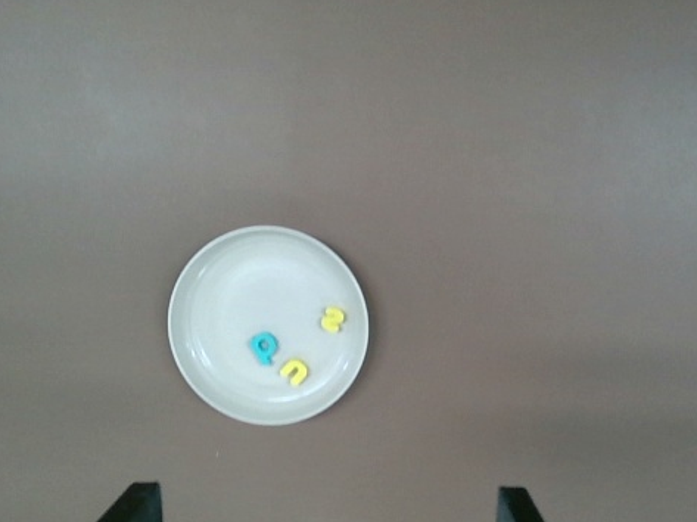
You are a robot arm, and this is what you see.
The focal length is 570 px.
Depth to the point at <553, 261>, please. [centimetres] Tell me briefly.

The point at <553, 261> lies at roughly 56.3 cm from the camera.

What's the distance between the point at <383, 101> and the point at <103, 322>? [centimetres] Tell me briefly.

The 3D distance between the point at <383, 101> and the point at <103, 322> comes to 36.3 cm.

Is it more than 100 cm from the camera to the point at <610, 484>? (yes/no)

No

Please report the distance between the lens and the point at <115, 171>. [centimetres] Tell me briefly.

The distance from the camera to the point at <115, 171> is 58.3 cm.

